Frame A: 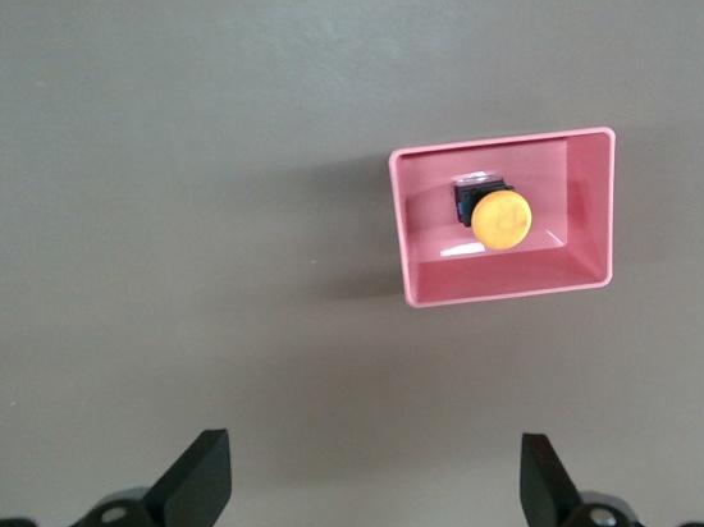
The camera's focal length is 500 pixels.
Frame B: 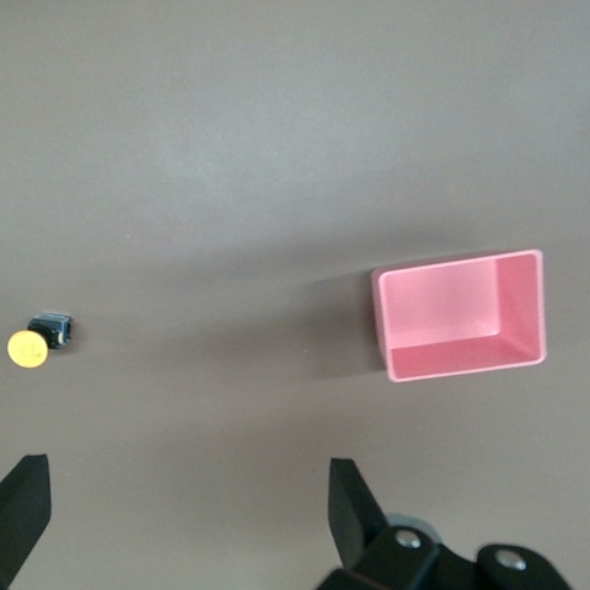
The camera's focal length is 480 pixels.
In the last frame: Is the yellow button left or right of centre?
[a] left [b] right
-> a
